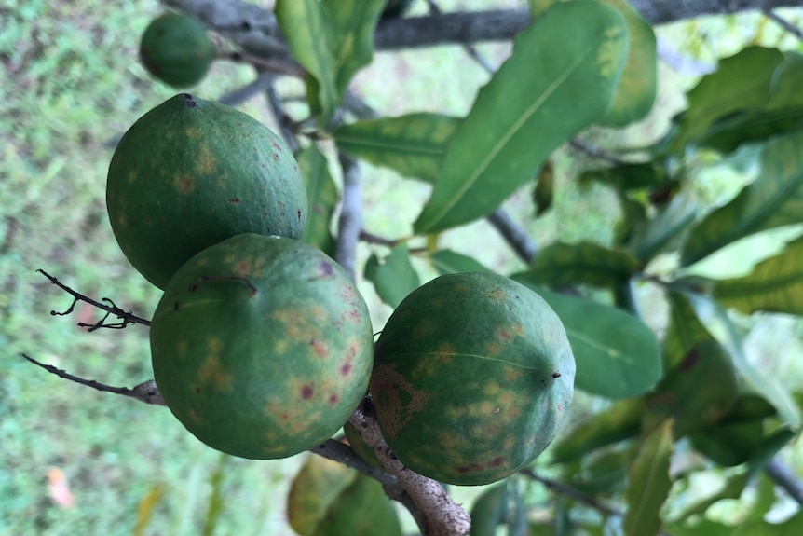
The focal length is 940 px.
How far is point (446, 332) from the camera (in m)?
0.150
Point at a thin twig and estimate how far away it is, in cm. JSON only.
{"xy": [134, 392], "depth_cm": 15.8}
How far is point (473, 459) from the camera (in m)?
0.148
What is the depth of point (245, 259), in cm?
13.9
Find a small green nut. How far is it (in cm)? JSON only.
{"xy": [262, 346], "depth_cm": 13.3}
